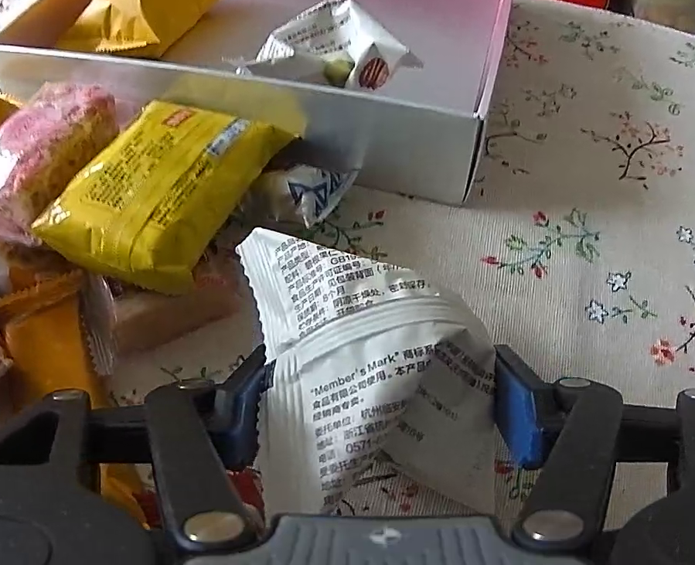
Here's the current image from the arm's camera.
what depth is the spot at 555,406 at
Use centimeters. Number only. 9.6
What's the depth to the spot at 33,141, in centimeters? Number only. 18.3
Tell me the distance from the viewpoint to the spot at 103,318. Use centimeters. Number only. 18.0
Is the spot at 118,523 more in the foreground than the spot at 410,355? yep
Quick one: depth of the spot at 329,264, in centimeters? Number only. 12.5
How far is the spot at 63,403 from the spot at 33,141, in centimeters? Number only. 13.8
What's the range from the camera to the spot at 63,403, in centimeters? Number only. 8.6
